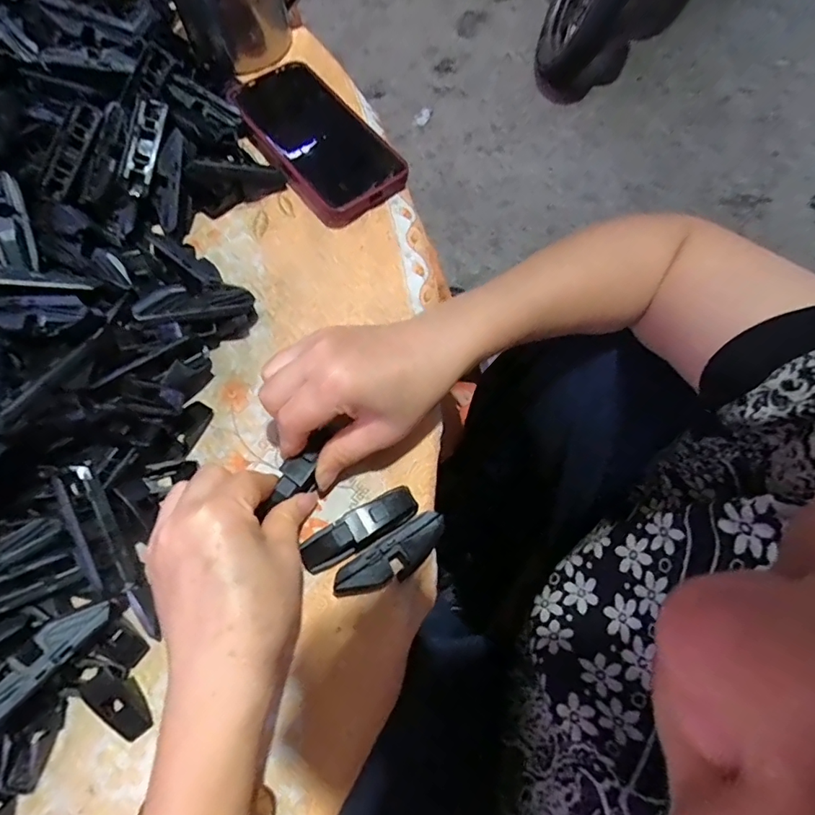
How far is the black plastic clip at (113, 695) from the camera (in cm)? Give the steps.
Edges: (82, 665), (150, 727)
True size ~ 5.0 cm
Apparent size = sqrt((150 - 82)**2 + (727 - 665)**2) = 92 px
Focal length ~ 490 px
Depth = focal length * true size / apparent size = 490 * 5.0 / 92 = 26.6 cm
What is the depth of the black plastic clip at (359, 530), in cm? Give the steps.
Edges: (303, 565), (411, 494)
True size ~ 7.7 cm
Apparent size = sqrt((411 - 303)**2 + (565 - 494)**2) = 129 px
Depth = focal length * true size / apparent size = 490 * 7.7 / 129 = 29.2 cm
